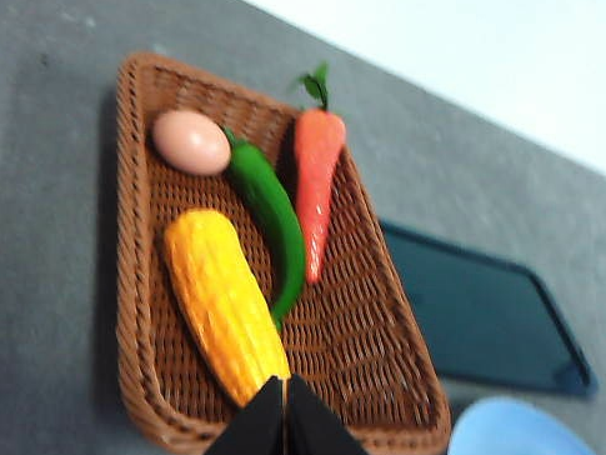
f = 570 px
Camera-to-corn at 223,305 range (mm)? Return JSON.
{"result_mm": 306}
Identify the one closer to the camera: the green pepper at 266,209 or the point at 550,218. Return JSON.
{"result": "green pepper at 266,209"}
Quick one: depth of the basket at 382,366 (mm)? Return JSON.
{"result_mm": 367}
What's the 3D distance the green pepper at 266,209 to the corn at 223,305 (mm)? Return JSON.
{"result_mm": 124}
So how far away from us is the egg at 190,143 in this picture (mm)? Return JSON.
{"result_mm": 403}
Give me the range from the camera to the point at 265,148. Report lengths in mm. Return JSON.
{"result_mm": 482}
